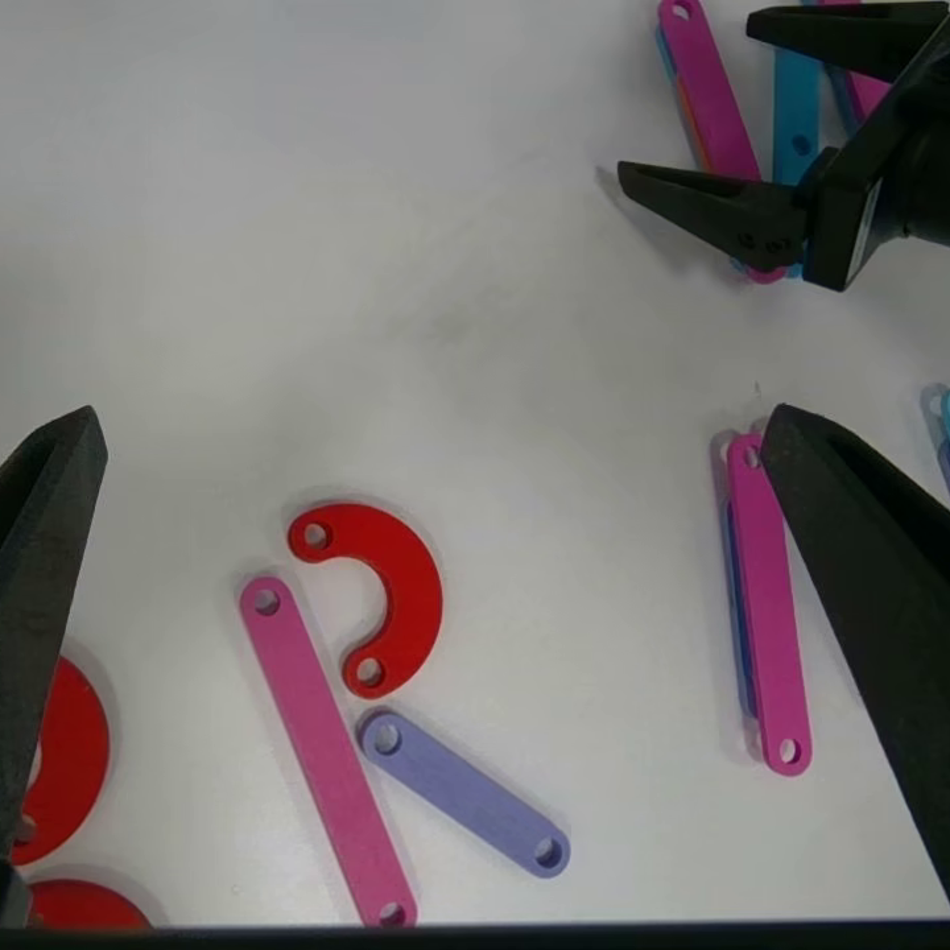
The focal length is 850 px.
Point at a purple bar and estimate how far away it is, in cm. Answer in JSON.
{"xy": [461, 794], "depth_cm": 29.5}
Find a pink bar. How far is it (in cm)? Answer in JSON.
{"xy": [326, 752], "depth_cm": 28.5}
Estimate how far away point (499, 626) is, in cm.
31.1
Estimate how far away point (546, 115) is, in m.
0.35
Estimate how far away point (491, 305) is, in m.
0.33
